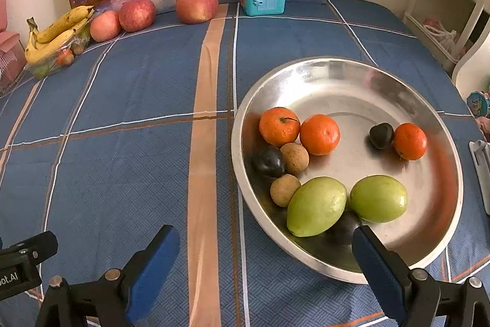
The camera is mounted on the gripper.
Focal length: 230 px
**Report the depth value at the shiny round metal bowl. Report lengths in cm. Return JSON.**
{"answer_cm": 24.4}

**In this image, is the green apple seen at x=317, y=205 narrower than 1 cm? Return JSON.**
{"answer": false}

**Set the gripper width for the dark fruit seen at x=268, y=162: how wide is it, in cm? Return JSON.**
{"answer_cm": 2.2}

